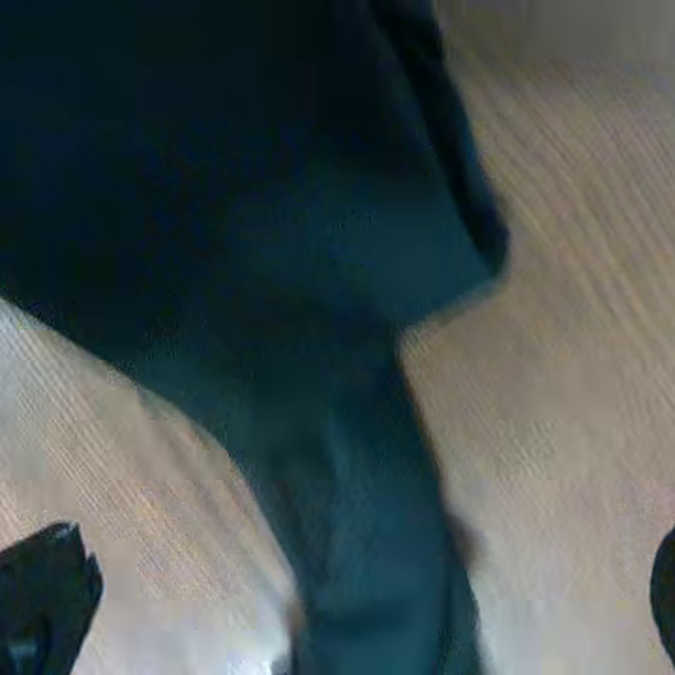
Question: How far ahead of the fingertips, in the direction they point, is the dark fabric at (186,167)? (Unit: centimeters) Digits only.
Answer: 15.2

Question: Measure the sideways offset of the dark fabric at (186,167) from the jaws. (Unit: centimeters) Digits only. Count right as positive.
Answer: -6.8

